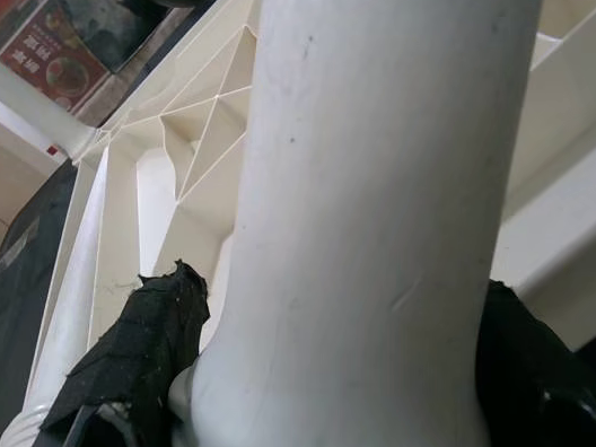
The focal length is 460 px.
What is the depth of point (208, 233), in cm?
24.8
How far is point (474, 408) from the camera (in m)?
0.065
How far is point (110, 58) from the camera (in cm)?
99.7
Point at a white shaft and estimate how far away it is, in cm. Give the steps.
Pixel: (333, 386)
Edges: (238, 216), (493, 245)
Apparent size = √((493 - 238)² + (245 - 216)²) = 257 px
Physical size ≈ 3.3 cm
Distance = focal length × physical size / apparent size = 460 × 3.3 / 257 = 5.9 cm
